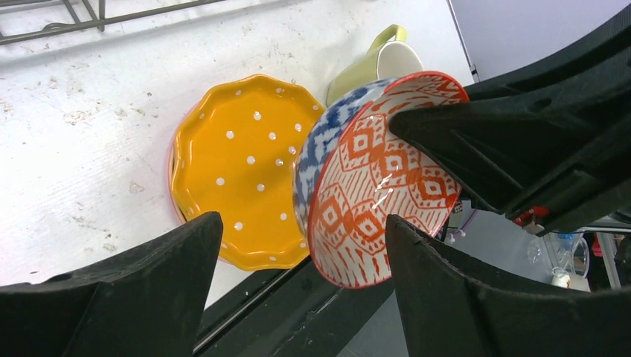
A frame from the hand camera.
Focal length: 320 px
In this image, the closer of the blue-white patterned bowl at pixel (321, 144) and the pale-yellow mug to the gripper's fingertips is the blue-white patterned bowl.
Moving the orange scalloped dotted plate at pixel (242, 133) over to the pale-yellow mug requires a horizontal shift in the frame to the right.
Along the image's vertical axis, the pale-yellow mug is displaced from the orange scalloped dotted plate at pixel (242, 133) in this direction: up.
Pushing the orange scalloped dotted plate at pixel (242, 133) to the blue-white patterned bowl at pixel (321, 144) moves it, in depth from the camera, closer
